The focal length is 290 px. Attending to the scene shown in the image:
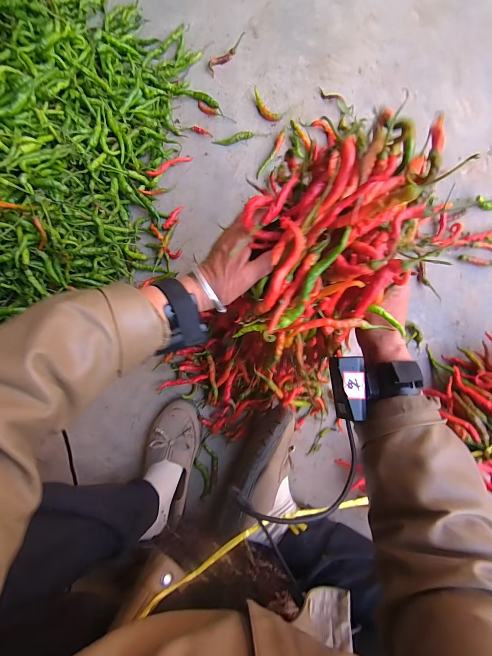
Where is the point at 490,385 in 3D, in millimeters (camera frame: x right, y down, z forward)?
(383, 90, 457)

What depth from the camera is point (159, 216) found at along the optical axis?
1.902 feet

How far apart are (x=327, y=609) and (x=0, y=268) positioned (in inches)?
27.09

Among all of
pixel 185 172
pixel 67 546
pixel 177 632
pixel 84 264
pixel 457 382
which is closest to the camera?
pixel 177 632

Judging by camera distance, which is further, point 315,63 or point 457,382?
point 315,63

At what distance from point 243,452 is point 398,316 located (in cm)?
35.0

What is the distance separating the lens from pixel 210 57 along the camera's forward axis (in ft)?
1.99

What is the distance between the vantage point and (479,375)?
473 millimetres

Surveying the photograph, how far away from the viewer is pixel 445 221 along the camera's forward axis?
55.2 centimetres

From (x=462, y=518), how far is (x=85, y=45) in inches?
34.78

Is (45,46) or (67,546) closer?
(67,546)

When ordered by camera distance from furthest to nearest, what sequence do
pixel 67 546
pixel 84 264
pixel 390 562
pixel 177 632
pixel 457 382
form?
pixel 84 264, pixel 457 382, pixel 67 546, pixel 390 562, pixel 177 632

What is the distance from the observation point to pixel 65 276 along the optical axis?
0.51 meters

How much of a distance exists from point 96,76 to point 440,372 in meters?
0.82

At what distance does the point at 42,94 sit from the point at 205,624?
73.2 cm

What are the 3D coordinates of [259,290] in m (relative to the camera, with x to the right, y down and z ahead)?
(0.014, -0.040, 0.307)

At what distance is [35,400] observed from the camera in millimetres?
190

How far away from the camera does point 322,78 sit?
604 millimetres

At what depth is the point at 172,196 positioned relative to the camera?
59.4 centimetres

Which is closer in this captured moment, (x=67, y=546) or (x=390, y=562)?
(x=390, y=562)

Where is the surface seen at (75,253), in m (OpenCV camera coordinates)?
(-0.303, -0.132, 0.521)

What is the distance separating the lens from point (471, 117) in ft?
1.92

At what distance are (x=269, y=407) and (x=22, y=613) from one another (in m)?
0.38
